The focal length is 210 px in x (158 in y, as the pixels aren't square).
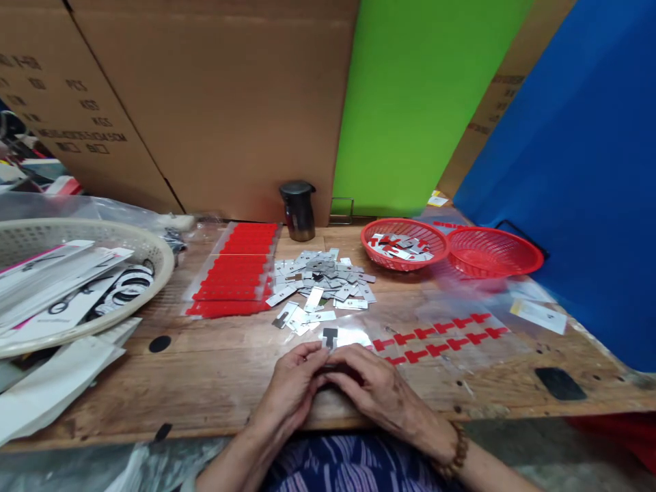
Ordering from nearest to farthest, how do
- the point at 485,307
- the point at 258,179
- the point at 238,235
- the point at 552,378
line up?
the point at 552,378 → the point at 485,307 → the point at 258,179 → the point at 238,235

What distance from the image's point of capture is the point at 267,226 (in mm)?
614

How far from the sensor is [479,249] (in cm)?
54.4

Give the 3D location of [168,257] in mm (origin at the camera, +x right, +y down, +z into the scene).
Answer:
(-316, 30, 408)

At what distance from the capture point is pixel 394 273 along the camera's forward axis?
1.590 feet

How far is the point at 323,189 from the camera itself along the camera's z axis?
1.718 feet

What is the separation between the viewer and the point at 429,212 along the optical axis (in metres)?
0.722

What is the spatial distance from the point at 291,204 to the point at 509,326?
0.521 metres

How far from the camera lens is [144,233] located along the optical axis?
0.443m

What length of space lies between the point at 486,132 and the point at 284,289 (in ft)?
2.521

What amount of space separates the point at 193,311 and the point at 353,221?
498mm

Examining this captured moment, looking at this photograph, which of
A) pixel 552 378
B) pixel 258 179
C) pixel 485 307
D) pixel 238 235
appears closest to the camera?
pixel 552 378

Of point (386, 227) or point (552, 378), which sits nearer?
point (552, 378)

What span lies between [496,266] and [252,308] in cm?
55.5

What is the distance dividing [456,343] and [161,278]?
0.533 meters

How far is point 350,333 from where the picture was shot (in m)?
0.374

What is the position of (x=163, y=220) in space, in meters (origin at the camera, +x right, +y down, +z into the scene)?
(-0.467, -0.098, 0.586)

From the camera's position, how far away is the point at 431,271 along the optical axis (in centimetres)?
50.0

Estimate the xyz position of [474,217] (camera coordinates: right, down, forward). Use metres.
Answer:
(0.419, -0.108, 0.633)

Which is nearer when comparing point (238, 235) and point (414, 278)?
point (414, 278)

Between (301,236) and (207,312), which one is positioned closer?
(207,312)

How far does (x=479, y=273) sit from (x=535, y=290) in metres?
0.140

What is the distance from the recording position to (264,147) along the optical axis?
17.97 inches
